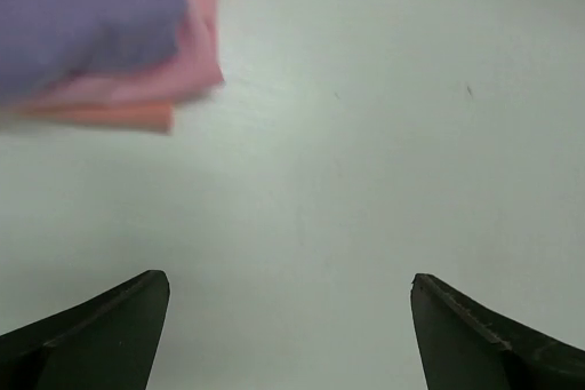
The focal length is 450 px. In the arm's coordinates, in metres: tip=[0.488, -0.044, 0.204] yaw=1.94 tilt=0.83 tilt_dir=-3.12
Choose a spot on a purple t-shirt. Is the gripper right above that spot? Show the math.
Purple t-shirt: at (50, 12)
Where the gripper would land: (205, 225)
Gap right in the image ≈ -0.089 m
Gap up in the image ≈ 0.127 m
Image right, in the arm's axes = (cos(yaw), sin(yaw)) = (cos(1.94), sin(1.94)) = (-0.361, 0.933)
Image up, in the arm's axes = (-sin(yaw), cos(yaw)) = (-0.933, -0.361)
Move = gap right × image right + gap up × image up = -0.089 × (-0.361, 0.933) + 0.127 × (-0.933, -0.361) = (-0.086, -0.129) m
New position = tip + move = (0.488, -0.044) + (-0.086, -0.129) = (0.402, -0.173) m
Length of the move = √((-0.086)² + (-0.129)²) = 0.155 m
Lined up (within 0.02 m)? 0.155 ≥ 0.02, so no
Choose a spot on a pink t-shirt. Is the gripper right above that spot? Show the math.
Pink t-shirt: at (200, 62)
Where the gripper would land: (205, 225)
Gap right in the image ≈ -0.004 m
Gap up in the image ≈ 0.110 m
Image right, in the arm's axes = (cos(yaw), sin(yaw)) = (cos(1.94), sin(1.94)) = (-0.361, 0.933)
Image up, in the arm's axes = (-sin(yaw), cos(yaw)) = (-0.933, -0.361)
Move = gap right × image right + gap up × image up = -0.004 × (-0.361, 0.933) + 0.110 × (-0.933, -0.361) = (-0.101, -0.043) m
New position = tip + move = (0.488, -0.044) + (-0.101, -0.043) = (0.387, -0.087) m
Length of the move = √((-0.101)² + (-0.043)²) = 0.110 m
Lined up (within 0.02 m)? 0.110 ≥ 0.02, so no
